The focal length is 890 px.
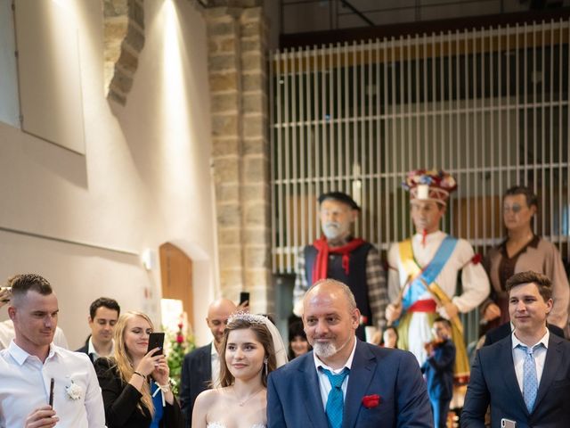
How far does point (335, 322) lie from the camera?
344 centimetres

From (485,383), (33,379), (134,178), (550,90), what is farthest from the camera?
(550,90)

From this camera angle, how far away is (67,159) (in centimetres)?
667

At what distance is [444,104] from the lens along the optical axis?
10234 mm

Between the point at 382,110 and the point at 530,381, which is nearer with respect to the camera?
the point at 530,381

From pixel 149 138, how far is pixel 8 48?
2.35m

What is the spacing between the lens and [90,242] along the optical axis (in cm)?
699

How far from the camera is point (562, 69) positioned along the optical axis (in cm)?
977

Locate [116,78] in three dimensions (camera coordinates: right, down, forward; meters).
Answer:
(-1.41, -1.13, 7.45)

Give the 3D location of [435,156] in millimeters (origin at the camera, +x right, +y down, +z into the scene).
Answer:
(1691, -643, 10000)

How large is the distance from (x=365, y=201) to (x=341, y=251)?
1574 millimetres

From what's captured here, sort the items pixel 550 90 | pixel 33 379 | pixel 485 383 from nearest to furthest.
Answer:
pixel 33 379 → pixel 485 383 → pixel 550 90

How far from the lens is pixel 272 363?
425 centimetres

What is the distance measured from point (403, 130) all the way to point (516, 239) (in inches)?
83.7

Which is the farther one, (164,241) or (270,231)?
(270,231)

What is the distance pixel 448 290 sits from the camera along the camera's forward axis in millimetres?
8234

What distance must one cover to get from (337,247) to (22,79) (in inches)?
146

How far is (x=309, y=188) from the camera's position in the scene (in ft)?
33.6

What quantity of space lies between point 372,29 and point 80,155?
525cm

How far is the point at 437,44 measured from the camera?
10.1 meters

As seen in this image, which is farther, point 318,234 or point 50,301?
point 318,234

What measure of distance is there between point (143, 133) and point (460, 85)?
13.1 feet

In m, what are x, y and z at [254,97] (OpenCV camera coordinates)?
(-0.35, -1.33, 10.18)
